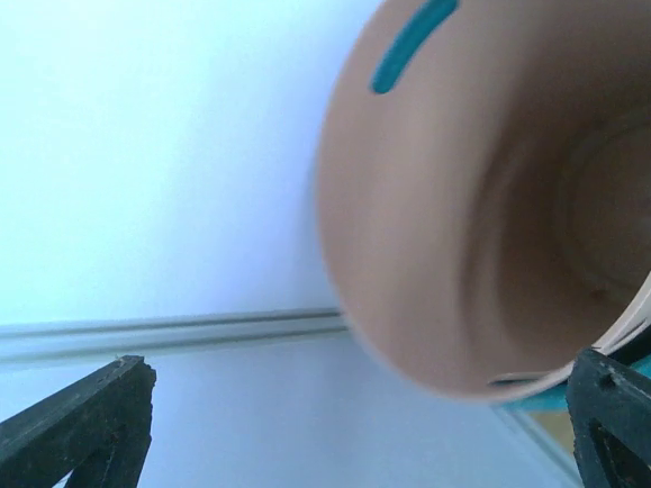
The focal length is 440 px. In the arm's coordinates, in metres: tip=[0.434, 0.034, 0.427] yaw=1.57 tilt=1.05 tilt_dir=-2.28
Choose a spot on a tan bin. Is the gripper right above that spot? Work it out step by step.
Tan bin: pixel (503, 172)
Spot straight below the gripper: (631, 334)
Error right in the image ≈ -0.139 m
Error up in the image ≈ 0.118 m
Image right, in the arm's axes = (cos(yaw), sin(yaw)) = (cos(1.57), sin(1.57)) = (0.001, 1.000)
Image up, in the arm's axes = (-sin(yaw), cos(yaw)) = (-1.000, 0.001)
Move = error right · image right + error up · image up = -0.139 · (0.001, 1.000) + 0.118 · (-1.000, 0.001) = (-0.118, -0.139) m
Goal = tip + move = (0.434, 0.034) + (-0.118, -0.139) = (0.316, -0.105) m
Distance to move = √((-0.118)² + (-0.139)²) = 0.182 m
Lined up (within 0.02 m)? 0.182 ≥ 0.02, so no
